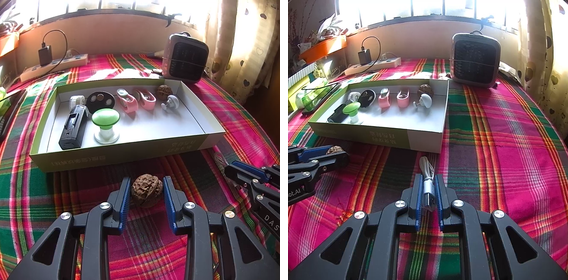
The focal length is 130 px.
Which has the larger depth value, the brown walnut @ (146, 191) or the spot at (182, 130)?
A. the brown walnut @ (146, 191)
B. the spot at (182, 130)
B

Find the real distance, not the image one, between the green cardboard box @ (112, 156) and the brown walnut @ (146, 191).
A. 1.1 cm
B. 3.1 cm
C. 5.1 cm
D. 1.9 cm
C

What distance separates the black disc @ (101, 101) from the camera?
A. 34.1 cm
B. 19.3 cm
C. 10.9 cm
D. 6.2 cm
B

